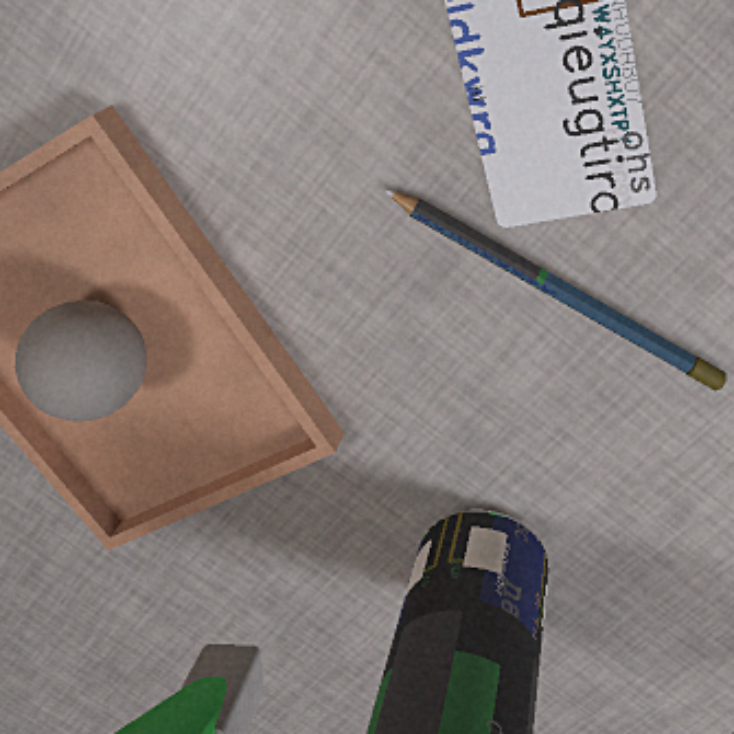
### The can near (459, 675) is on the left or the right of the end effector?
Left.

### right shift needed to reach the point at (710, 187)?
Yep.

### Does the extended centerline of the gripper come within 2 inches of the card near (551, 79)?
Nope.

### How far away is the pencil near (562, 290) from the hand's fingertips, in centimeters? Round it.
Around 20 centimeters.

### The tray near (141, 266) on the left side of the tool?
Yep.

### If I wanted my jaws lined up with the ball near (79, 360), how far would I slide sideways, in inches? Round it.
6 inches left.

